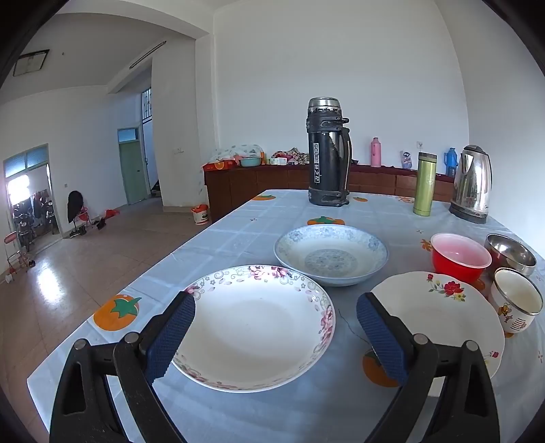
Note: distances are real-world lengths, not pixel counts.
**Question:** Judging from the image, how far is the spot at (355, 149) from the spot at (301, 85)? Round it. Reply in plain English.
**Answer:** Approximately 4 feet.

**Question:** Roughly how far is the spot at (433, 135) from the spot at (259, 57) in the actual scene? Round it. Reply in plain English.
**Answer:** Best guess: 8 feet.

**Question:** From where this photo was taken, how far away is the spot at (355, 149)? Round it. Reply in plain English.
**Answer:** I'd estimate 7 feet.

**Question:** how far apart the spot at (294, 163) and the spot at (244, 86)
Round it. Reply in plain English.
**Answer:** Looks like 5 feet.

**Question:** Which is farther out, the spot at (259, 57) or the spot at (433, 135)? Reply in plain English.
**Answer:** The spot at (259, 57) is more distant.

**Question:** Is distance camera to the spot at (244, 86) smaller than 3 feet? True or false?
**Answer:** False

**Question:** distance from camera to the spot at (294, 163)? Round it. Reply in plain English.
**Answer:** Approximately 8 feet.

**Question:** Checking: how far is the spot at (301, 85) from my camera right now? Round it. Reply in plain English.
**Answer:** Roughly 7 feet.

